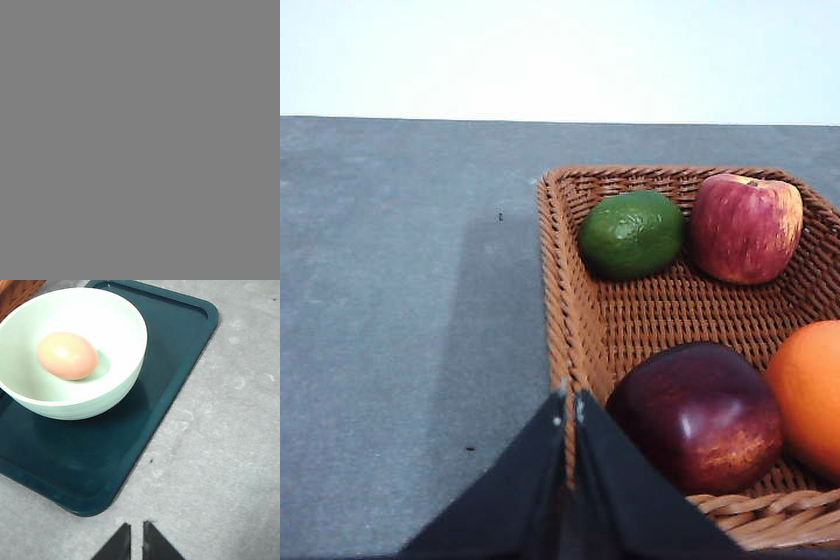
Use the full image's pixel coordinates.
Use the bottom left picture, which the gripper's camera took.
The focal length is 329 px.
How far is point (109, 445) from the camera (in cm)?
29.5
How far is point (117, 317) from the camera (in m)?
0.300
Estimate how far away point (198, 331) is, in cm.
34.9
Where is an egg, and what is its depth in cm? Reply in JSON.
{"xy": [66, 356], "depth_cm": 28.9}
